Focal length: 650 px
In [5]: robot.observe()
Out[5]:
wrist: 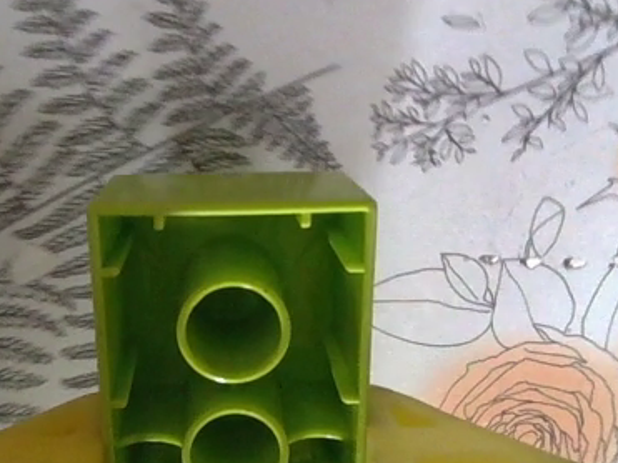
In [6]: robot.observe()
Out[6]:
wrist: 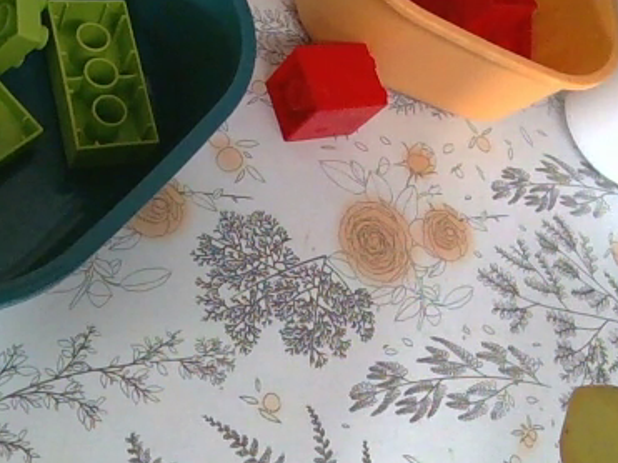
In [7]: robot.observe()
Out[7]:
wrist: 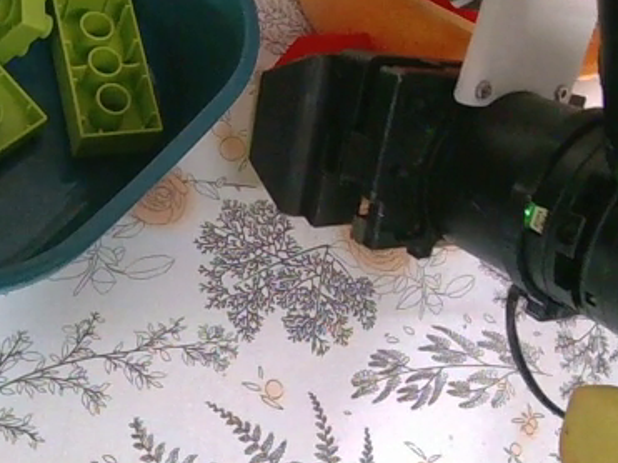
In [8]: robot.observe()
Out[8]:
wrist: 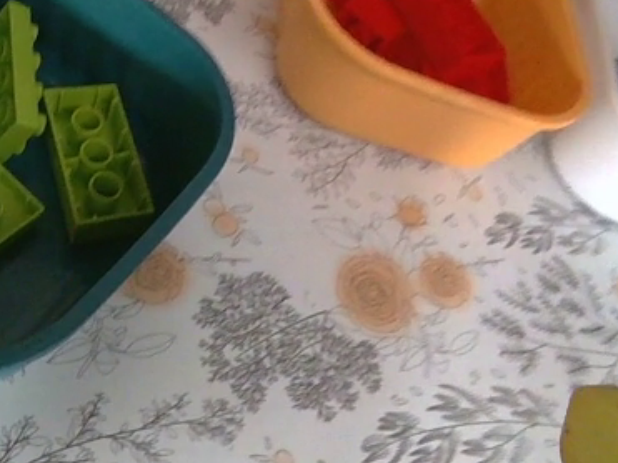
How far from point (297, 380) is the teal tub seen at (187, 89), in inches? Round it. About 5 inches.
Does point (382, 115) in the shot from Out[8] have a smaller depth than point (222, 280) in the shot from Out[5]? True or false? False.
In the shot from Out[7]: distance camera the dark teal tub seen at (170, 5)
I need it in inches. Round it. About 10 inches.
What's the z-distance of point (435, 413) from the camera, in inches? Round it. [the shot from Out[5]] About 3 inches.
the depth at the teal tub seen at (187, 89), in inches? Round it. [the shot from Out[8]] About 10 inches.
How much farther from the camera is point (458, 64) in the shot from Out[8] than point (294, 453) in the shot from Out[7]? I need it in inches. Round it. 3 inches.
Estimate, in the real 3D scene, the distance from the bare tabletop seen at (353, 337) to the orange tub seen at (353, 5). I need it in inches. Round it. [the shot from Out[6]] About 6 inches.
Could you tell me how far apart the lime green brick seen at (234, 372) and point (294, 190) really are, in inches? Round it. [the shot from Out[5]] About 1 inch.
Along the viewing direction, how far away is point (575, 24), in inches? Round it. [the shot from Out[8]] About 15 inches.
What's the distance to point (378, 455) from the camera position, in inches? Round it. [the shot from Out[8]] About 11 inches.
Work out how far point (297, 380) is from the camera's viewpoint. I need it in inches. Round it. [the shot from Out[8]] About 11 inches.
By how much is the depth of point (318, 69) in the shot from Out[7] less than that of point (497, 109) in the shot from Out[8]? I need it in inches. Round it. 3 inches.
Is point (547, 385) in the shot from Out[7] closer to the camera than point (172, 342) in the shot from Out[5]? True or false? False.
